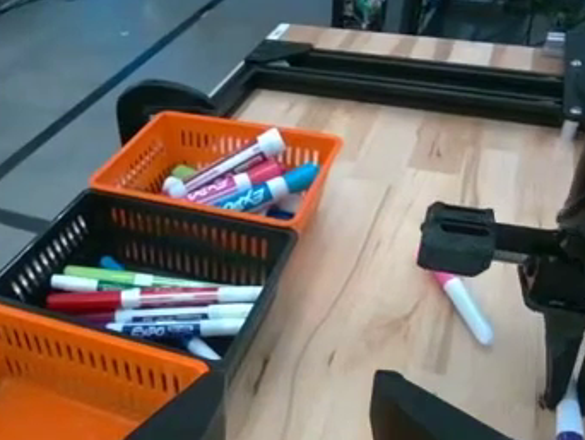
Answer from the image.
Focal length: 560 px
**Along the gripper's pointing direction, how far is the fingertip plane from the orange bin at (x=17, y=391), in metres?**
0.190

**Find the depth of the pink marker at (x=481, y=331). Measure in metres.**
0.334

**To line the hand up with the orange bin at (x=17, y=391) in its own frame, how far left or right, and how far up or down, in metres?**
left 0.148; down 0.104

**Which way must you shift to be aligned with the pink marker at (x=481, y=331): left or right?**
right

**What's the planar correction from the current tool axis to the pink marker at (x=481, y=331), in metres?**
right 0.128; down 0.075

